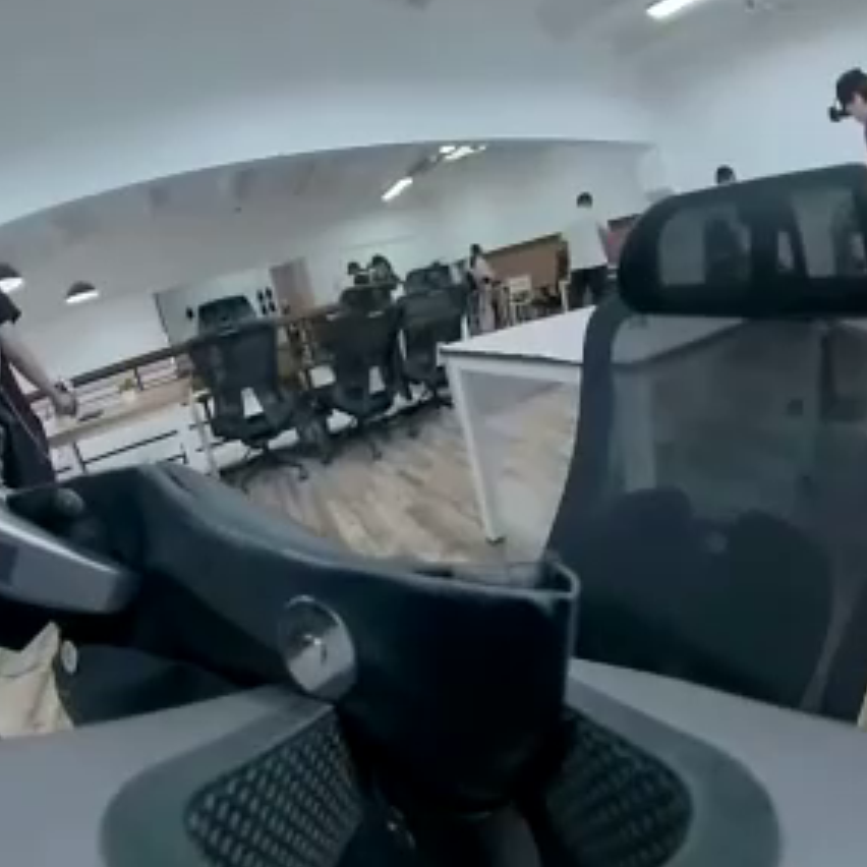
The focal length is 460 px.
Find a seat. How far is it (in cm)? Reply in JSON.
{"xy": [236, 361], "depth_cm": 257.1}
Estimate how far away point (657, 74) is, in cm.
426.0
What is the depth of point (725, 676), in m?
0.443
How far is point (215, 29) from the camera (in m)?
2.635
